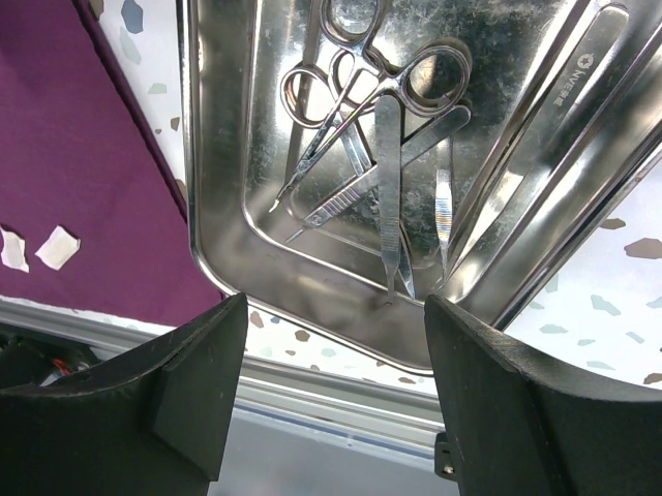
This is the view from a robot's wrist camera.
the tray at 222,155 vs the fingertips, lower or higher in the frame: higher
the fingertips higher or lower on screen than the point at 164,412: higher
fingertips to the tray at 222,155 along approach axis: 4 in
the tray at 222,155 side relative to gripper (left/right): left
